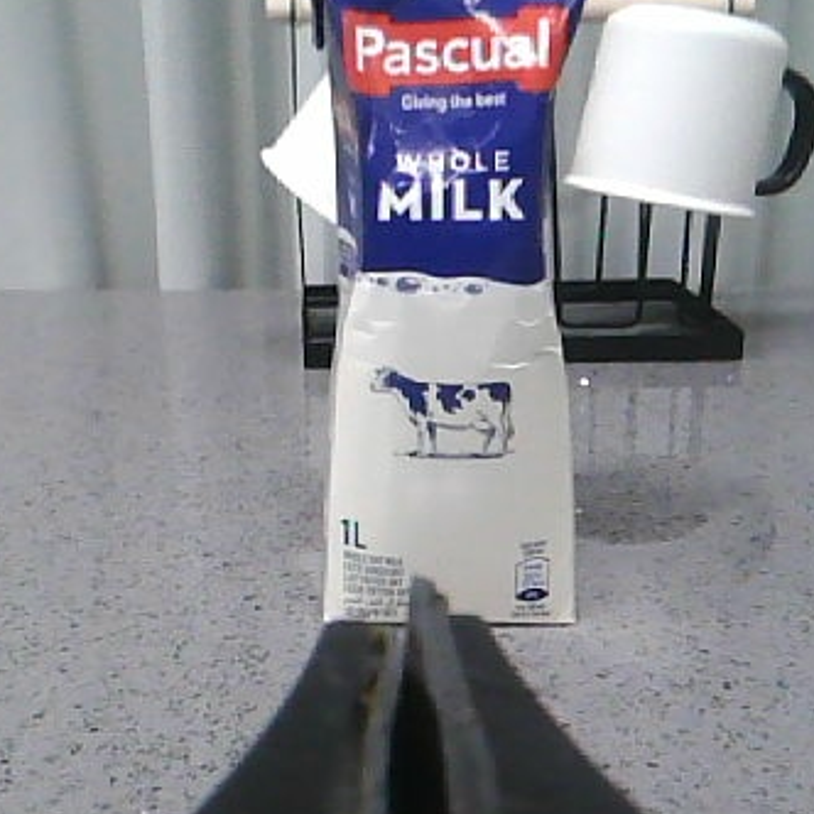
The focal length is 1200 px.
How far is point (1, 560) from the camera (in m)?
0.404
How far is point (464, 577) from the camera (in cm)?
34.7
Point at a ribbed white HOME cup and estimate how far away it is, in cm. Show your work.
Pixel: (682, 94)
Edges: (661, 202), (697, 9)
Apparent size = √((697 − 661)² + (202 − 9)²) = 196 px
Real size ≈ 8.5 cm
Distance = focal length × real size ÷ apparent size = 1200 × 8.5 ÷ 196 = 52.0 cm
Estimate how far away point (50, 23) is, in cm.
73.6
